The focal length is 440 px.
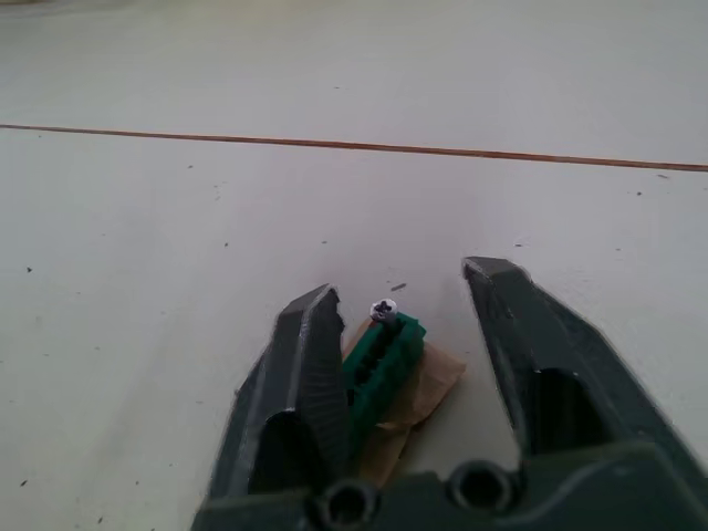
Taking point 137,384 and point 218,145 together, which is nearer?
point 137,384

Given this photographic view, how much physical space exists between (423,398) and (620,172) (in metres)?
0.102

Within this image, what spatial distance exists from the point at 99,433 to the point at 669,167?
0.187m

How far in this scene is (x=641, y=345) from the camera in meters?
0.101

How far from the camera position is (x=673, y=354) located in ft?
0.326

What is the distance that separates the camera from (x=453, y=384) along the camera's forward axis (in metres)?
0.102

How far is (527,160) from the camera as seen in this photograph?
14.7 centimetres

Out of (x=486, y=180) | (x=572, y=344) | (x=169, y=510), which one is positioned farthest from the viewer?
(x=486, y=180)

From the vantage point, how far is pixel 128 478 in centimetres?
9.7

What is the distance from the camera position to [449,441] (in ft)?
0.311

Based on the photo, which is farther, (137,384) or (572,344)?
(137,384)

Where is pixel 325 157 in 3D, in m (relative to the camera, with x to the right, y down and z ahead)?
(-0.012, -0.042, 0.164)

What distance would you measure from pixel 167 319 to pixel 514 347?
0.097 m

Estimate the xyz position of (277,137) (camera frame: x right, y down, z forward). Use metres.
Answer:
(-0.033, -0.053, 0.176)

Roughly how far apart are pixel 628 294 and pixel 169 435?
121 millimetres

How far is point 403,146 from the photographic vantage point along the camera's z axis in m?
0.162

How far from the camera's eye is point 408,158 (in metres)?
0.157

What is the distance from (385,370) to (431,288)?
0.035 metres

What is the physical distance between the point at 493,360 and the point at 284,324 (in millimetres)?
41

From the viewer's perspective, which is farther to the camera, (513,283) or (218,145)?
(218,145)

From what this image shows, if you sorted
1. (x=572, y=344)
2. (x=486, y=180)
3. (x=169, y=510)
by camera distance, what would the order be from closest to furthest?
(x=572, y=344) → (x=169, y=510) → (x=486, y=180)

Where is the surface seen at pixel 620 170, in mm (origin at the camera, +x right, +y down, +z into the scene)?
(85, -31, 137)

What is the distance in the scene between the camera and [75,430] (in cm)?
10.4
